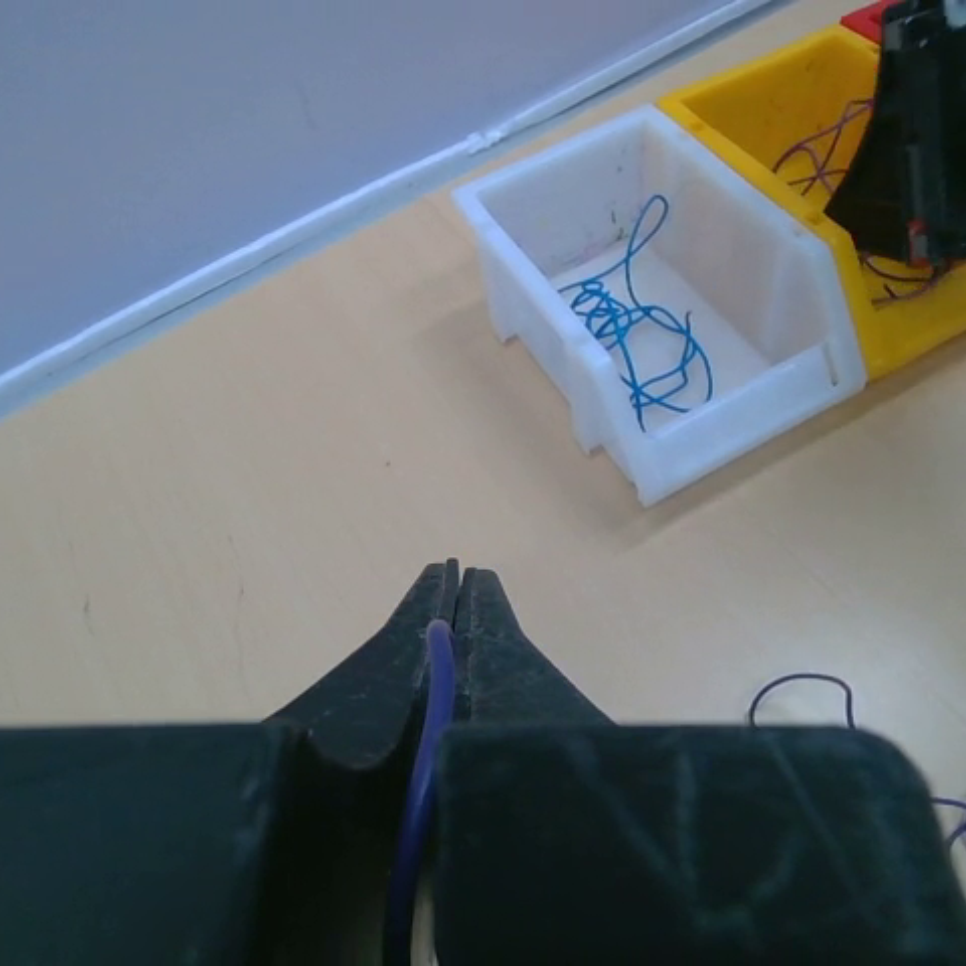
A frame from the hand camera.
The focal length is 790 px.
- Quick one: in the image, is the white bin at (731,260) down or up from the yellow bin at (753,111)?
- Down
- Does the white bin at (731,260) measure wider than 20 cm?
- No
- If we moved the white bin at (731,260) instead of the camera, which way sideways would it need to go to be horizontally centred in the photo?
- Left
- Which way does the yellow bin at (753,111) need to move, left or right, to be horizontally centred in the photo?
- Left
